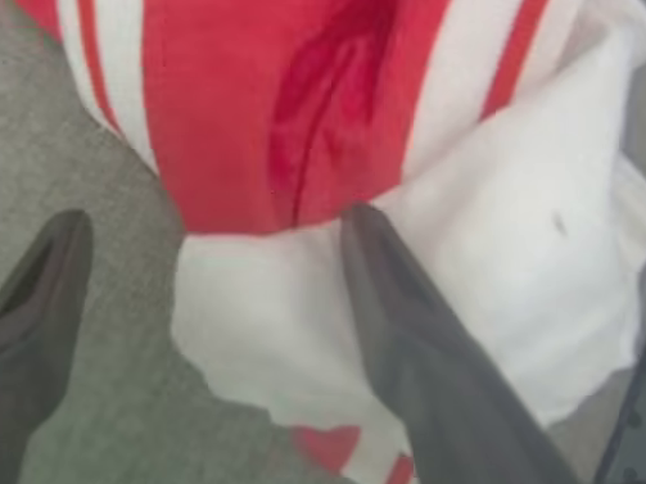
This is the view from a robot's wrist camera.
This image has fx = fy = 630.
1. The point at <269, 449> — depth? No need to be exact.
131 mm.
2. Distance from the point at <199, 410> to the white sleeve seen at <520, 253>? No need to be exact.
69 mm.
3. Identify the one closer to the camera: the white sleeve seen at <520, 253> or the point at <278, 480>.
The white sleeve seen at <520, 253>.
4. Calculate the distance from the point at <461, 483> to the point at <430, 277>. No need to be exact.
34 mm.
